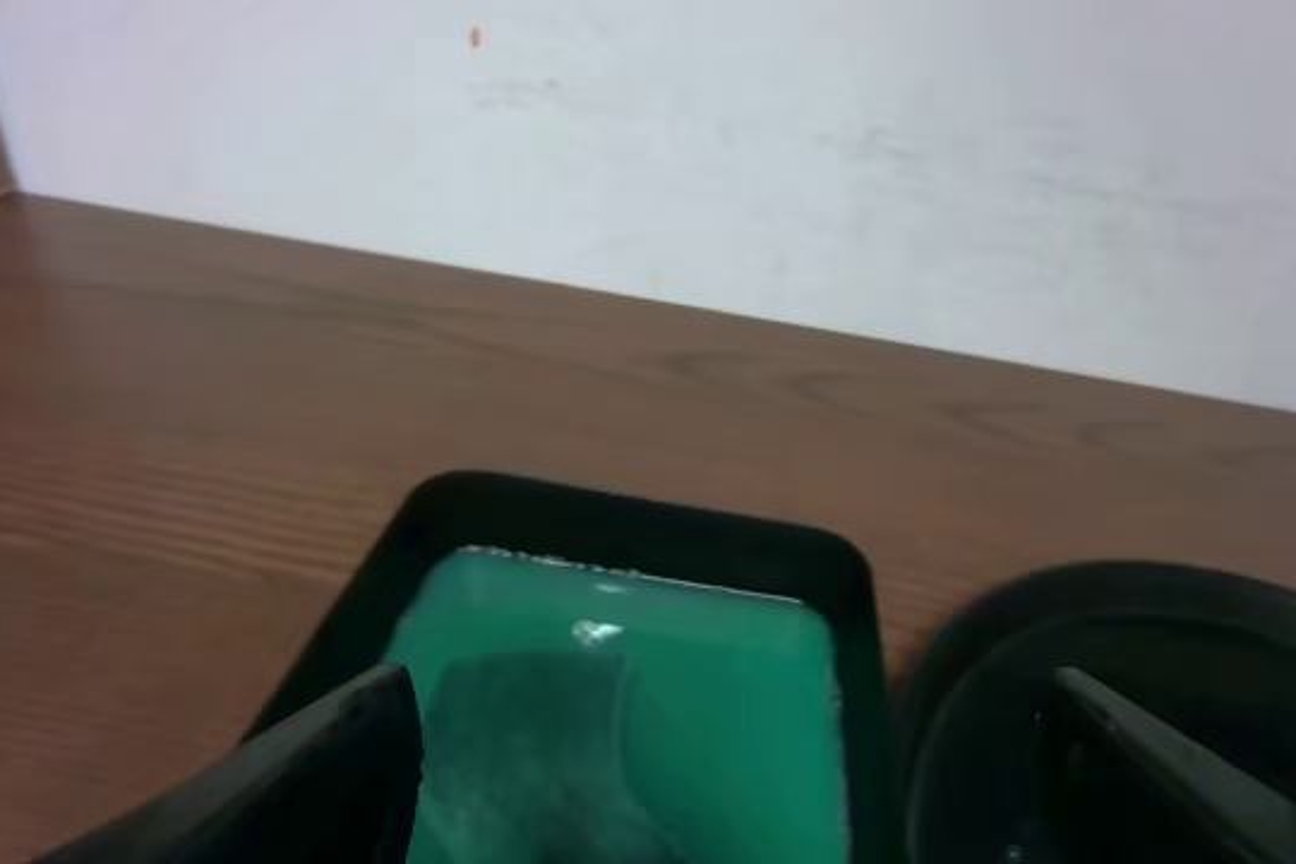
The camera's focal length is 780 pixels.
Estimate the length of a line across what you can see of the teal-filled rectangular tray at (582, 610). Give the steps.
Physical span ~ 20.3 cm
Edge pixels: (294, 668), (882, 668)
Span in the image = 882 - 294 = 588 px
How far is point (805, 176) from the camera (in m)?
0.561
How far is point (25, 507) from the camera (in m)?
0.323
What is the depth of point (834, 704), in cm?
29.8
